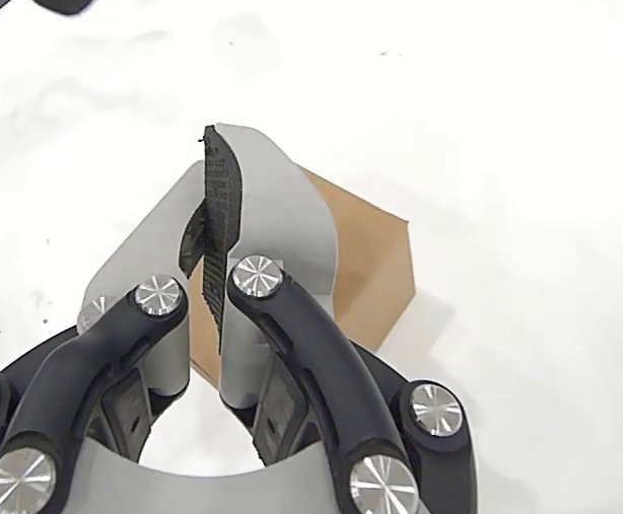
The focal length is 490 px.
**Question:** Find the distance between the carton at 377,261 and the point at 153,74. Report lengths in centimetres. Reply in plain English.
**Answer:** The point at 153,74 lies at a distance from the carton at 377,261 of about 25.3 centimetres.

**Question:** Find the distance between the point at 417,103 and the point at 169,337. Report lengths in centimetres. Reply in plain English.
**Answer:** The point at 169,337 lies at a distance from the point at 417,103 of about 23.4 centimetres.

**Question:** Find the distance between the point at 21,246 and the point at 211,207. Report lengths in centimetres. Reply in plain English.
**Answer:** The point at 211,207 lies at a distance from the point at 21,246 of about 26.3 centimetres.

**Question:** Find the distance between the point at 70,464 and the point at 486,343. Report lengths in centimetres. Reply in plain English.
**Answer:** The point at 486,343 lies at a distance from the point at 70,464 of about 19.7 centimetres.

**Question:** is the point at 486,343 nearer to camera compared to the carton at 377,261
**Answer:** no

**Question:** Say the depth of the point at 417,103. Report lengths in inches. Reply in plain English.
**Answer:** Along the camera's viewing axis, the point at 417,103 is 11.0 inches out.

